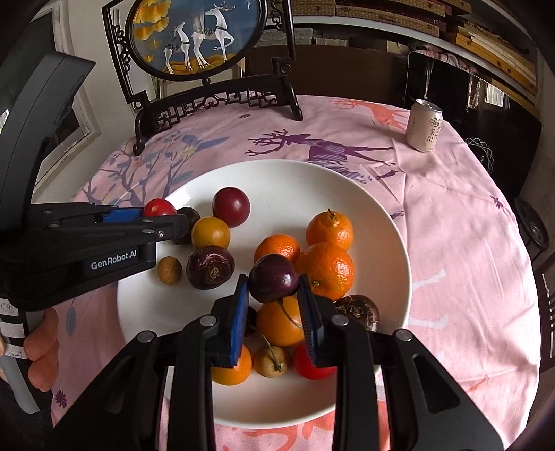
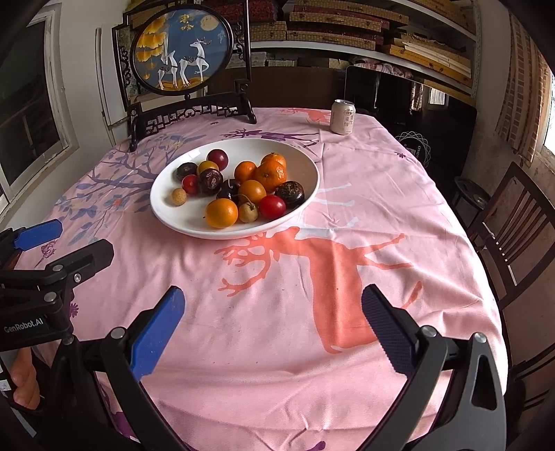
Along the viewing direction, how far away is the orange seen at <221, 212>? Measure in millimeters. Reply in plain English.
The camera sees the orange seen at <221, 212> at a depth of 242 millimeters.
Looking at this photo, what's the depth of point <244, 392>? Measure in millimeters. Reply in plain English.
The estimated depth of point <244, 392> from the camera is 132 millimeters.
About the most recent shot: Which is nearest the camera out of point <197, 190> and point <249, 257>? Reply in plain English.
Between point <197, 190> and point <249, 257>, the one more in the foreground is point <249, 257>.
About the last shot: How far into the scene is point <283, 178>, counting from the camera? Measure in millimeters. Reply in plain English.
Measured from the camera, point <283, 178> is 295 millimeters away.
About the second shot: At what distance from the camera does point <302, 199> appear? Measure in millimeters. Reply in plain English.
By my estimate, point <302, 199> is 274 millimeters from the camera.
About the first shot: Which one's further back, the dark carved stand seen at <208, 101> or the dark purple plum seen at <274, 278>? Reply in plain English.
Between the dark carved stand seen at <208, 101> and the dark purple plum seen at <274, 278>, the object deeper in the scene is the dark carved stand.
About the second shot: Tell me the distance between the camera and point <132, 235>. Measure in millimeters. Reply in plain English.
The distance from the camera to point <132, 235> is 260 millimeters.
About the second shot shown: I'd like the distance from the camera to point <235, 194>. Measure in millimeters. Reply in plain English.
From where the picture was taken, point <235, 194> is about 273 millimeters away.
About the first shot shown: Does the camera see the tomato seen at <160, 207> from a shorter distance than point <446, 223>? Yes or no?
yes
